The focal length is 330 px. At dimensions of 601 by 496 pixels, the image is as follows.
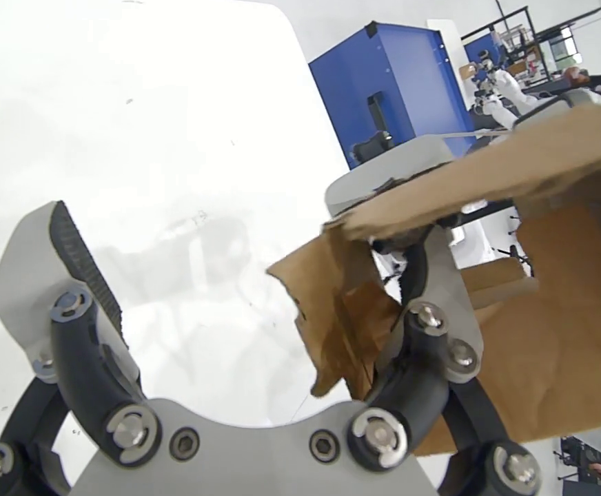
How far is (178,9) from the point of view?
42.5 cm

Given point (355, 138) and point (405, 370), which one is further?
point (355, 138)

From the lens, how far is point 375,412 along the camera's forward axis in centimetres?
6.7

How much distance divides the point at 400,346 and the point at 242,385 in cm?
39.3

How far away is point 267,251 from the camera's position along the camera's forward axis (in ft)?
1.651

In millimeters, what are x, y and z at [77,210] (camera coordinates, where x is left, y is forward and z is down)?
(225, 302, -36)

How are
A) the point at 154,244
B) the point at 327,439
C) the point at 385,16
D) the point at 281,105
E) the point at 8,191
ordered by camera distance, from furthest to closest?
the point at 385,16
the point at 281,105
the point at 154,244
the point at 8,191
the point at 327,439

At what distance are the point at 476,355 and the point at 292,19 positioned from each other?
227.2 cm

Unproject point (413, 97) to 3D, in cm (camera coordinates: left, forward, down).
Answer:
(-25.8, 75.5, -34.2)

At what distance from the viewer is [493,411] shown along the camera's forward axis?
3.38 inches

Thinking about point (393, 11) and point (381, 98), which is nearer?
point (381, 98)

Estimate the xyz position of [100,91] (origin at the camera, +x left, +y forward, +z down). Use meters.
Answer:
(0.226, 0.329, -0.176)

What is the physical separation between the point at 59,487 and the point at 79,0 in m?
0.469

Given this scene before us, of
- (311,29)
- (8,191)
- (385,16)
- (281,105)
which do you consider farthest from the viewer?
(385,16)

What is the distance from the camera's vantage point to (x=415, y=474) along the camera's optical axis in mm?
62

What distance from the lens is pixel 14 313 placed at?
7.2 cm

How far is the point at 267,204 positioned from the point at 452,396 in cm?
44.9

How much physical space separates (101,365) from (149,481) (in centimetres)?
2.7

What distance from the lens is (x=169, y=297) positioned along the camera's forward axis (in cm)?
37.2

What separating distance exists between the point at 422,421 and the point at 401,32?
93.5cm

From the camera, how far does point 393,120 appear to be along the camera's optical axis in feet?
2.289

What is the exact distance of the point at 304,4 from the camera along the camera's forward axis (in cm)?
199.2

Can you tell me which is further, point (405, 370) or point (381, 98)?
point (381, 98)
